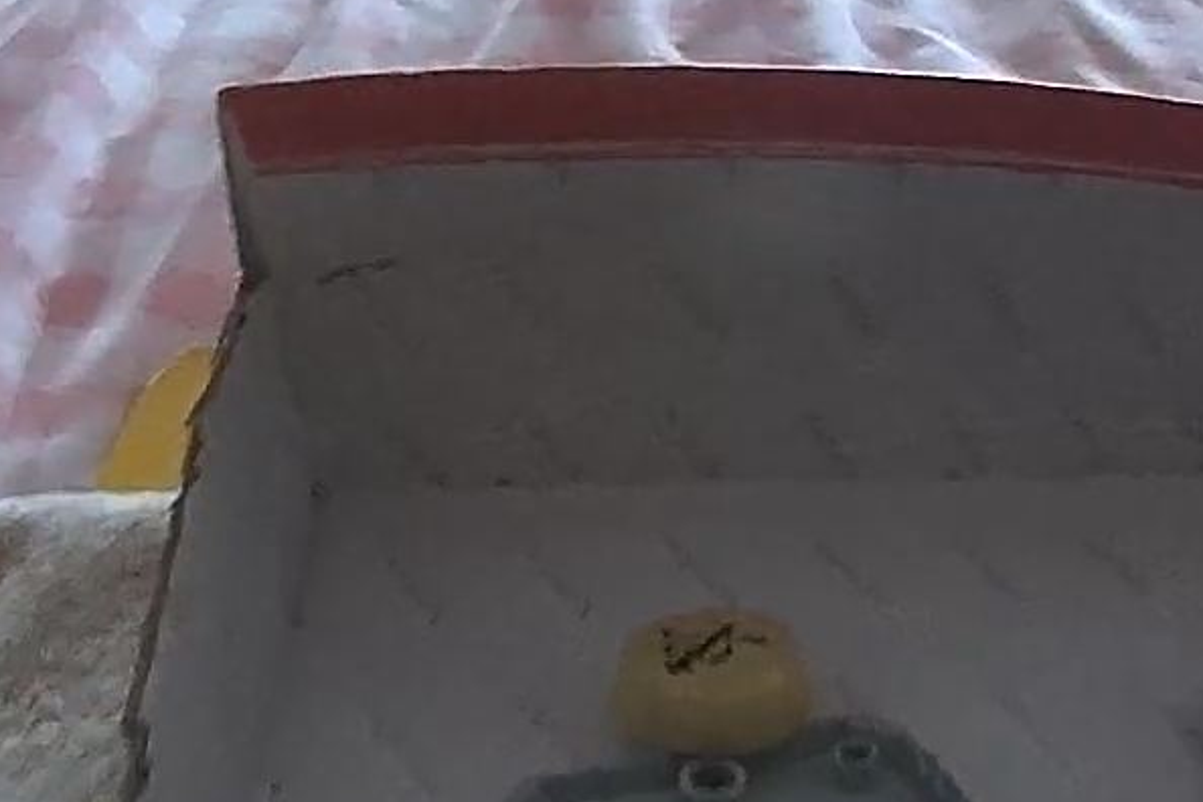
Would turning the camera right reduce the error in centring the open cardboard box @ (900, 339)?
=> yes
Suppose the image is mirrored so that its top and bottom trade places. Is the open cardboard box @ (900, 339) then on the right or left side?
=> right
